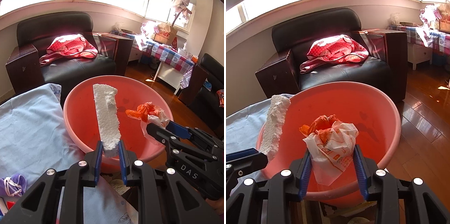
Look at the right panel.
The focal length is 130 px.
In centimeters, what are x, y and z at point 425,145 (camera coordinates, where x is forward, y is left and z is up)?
(61.5, -51.9, -19.0)

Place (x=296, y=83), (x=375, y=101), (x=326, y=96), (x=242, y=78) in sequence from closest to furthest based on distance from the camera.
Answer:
(x=375, y=101) < (x=326, y=96) < (x=296, y=83) < (x=242, y=78)

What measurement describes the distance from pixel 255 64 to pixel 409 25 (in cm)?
184.4

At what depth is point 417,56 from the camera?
1.245 meters

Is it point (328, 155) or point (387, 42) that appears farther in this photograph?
point (387, 42)

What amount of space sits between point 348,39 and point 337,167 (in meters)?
0.944

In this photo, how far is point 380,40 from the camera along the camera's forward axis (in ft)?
2.194

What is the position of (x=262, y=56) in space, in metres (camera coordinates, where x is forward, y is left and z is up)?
(1.038, 0.745, 0.557)

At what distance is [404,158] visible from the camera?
59.7 centimetres

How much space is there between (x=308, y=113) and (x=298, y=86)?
0.423 meters

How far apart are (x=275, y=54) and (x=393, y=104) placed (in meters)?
1.095

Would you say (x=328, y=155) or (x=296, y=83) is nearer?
(x=328, y=155)

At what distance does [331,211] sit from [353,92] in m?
0.301

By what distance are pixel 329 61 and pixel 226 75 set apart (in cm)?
113.7

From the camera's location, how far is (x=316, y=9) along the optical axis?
0.942 meters

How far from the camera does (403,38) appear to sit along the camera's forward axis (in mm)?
630

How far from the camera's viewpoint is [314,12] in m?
0.952

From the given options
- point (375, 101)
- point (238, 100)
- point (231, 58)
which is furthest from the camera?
point (238, 100)

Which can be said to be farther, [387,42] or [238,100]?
[238,100]

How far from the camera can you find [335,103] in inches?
11.21

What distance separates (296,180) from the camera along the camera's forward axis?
0.072 meters

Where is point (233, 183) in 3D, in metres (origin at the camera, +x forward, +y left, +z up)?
(0.066, 0.084, -0.058)

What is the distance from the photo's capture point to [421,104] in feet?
2.852
